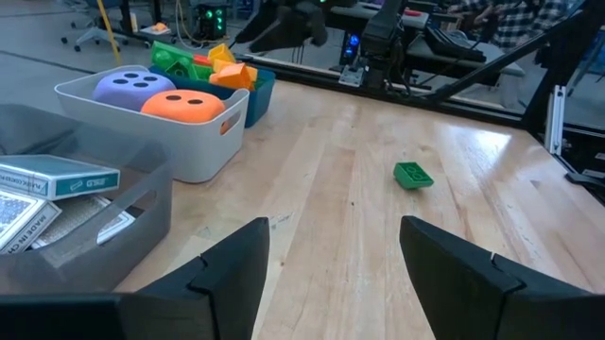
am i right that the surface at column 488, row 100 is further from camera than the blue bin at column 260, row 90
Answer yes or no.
yes
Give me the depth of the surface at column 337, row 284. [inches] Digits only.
11.1
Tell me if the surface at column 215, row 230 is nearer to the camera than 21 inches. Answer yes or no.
yes
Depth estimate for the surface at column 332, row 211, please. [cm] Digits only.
36.7
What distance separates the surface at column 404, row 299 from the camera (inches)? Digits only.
10.9
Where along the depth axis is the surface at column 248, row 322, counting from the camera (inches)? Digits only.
3.2
